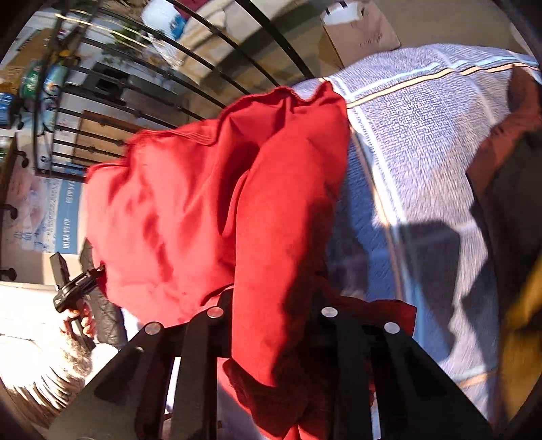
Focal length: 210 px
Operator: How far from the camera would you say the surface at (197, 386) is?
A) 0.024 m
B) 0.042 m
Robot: B
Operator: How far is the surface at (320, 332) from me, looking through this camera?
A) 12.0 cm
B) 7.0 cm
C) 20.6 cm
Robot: B
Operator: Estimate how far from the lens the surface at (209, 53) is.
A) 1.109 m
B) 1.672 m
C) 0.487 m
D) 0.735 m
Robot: D
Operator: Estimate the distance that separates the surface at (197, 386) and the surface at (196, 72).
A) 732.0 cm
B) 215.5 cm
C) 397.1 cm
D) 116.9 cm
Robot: D
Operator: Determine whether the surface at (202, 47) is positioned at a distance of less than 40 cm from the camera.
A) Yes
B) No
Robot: B
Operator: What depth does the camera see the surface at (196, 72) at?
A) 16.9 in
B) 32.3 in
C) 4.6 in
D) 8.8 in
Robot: B
